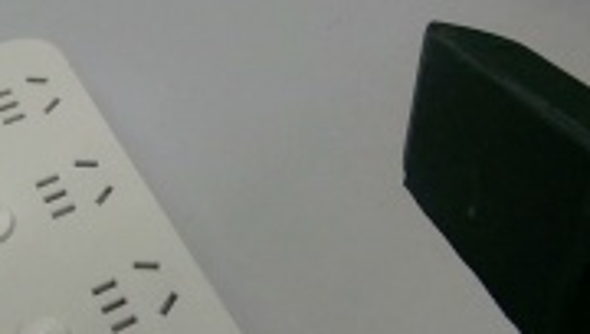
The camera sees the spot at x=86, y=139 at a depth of 23.5 cm.
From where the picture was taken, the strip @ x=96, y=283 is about 20.7 cm away.
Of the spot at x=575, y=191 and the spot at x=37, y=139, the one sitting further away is the spot at x=37, y=139.
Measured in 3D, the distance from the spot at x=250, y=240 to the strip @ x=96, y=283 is 6.8 cm.
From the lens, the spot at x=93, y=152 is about 23.2 cm away.
